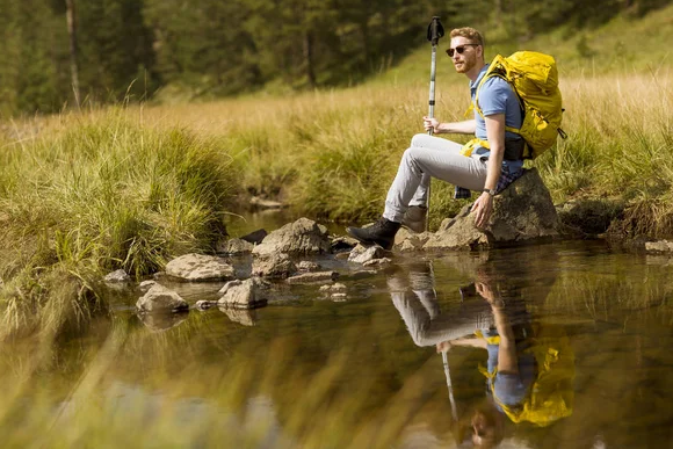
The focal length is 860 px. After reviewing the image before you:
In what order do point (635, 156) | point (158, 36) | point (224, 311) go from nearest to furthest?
point (224, 311) < point (635, 156) < point (158, 36)

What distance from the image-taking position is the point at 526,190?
689cm

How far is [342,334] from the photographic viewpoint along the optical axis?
4.37 m

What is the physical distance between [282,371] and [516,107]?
3.07 metres

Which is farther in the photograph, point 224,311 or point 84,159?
point 84,159

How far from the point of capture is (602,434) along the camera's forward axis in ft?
9.66

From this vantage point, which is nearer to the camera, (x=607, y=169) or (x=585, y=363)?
(x=585, y=363)

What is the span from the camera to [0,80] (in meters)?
39.1

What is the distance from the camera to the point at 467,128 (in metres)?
6.71

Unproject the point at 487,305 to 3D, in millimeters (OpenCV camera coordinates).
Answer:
(863, 463, 4902)

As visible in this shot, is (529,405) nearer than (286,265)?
Yes

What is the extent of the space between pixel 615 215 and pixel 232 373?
441cm

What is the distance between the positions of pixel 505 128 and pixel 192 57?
4605 cm

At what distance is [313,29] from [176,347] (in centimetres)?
4204

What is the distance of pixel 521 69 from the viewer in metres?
5.99

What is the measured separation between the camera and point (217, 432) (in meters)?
3.11

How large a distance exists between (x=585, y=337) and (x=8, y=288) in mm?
3132

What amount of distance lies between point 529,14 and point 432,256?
3725cm

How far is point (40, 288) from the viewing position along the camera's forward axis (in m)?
5.06

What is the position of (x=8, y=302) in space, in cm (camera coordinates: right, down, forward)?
(-182, 43, 477)

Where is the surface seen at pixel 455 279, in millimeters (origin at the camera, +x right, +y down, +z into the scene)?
(793, 364, 5734)

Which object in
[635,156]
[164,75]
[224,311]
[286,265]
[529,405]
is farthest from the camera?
[164,75]

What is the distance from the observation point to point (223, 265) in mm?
6241
